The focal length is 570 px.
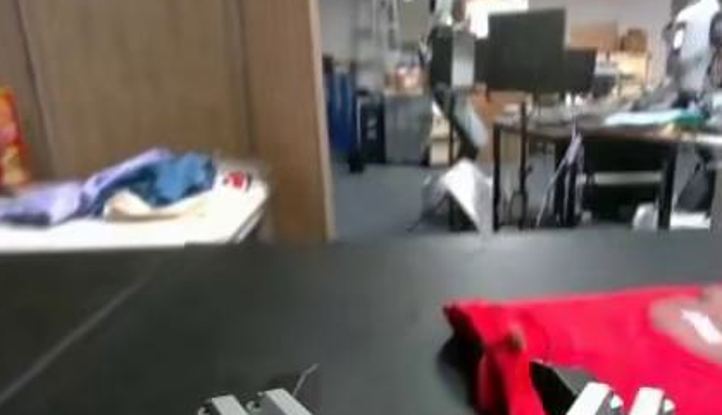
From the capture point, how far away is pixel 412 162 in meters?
6.740

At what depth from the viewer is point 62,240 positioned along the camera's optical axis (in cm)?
83.8

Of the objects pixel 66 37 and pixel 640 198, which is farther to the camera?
pixel 640 198

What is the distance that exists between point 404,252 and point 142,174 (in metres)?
0.525

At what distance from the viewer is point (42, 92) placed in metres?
1.443

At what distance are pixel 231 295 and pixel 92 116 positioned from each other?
43.10 inches

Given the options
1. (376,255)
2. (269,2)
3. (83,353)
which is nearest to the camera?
(83,353)

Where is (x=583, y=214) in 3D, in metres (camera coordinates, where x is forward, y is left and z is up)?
(4.066, -1.645, -0.051)

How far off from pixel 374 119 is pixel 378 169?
3.897 feet

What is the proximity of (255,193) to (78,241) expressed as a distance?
1.244 feet

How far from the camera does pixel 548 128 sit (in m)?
2.517

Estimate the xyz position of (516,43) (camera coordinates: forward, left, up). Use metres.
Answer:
(2.341, -0.647, 0.675)

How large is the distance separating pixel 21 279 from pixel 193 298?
0.743 feet

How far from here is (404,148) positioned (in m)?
6.710

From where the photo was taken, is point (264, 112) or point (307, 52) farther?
point (264, 112)

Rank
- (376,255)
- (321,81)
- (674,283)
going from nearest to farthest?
(674,283) → (376,255) → (321,81)

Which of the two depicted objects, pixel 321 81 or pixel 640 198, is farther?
pixel 640 198

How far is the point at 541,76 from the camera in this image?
2297 mm

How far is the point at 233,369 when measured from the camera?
1.398ft

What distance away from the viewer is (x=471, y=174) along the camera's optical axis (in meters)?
3.658

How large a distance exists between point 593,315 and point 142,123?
53.82 inches

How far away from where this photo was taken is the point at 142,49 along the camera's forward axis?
147.2cm

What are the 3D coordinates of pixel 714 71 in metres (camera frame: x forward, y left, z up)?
(2.684, -1.741, 0.671)
